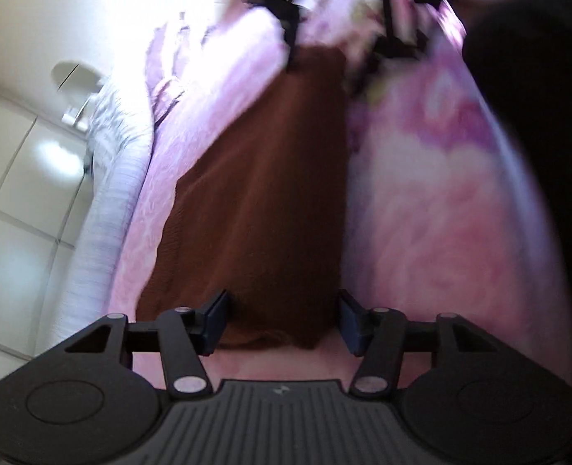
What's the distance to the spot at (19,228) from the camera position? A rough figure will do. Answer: around 1.39m
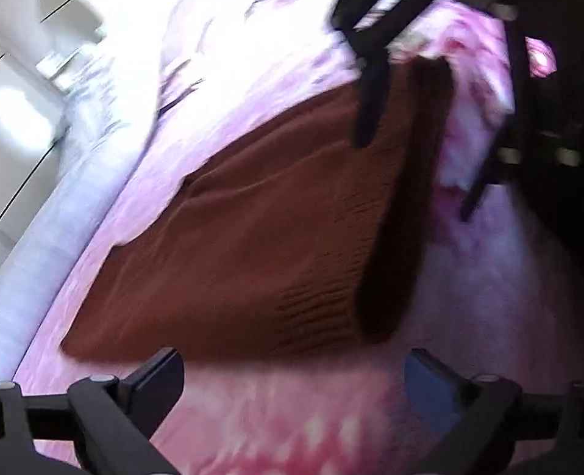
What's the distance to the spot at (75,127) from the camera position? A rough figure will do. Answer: around 1.30m
